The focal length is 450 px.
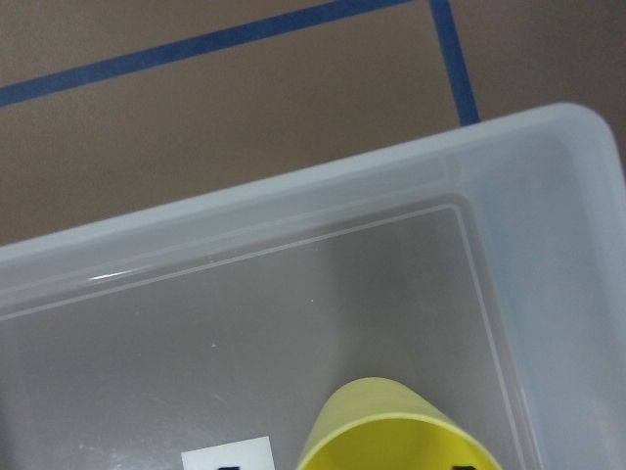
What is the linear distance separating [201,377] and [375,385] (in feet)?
0.306

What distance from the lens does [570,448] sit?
0.224 m

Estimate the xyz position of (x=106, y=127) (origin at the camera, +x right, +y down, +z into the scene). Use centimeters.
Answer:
(-11.6, -6.2, 25.5)

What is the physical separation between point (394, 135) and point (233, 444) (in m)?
0.188

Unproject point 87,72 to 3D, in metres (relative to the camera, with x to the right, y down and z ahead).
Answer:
(-0.127, -0.093, 0.256)

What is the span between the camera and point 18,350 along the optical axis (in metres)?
0.248

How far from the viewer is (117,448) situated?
0.244 meters

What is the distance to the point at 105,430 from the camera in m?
0.245

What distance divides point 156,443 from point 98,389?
0.140 feet

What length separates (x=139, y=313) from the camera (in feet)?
0.813

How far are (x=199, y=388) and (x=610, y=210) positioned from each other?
0.688ft

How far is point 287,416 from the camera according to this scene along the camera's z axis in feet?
0.798

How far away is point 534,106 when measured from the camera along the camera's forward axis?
251 millimetres

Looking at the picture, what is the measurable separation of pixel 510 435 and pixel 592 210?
0.419 ft

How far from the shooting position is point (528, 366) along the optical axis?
0.239 meters

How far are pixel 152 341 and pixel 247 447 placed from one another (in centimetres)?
7.7

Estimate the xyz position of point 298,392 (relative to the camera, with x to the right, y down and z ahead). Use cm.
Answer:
(-0.8, 8.3, 24.4)

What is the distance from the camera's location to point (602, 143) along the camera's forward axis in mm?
171
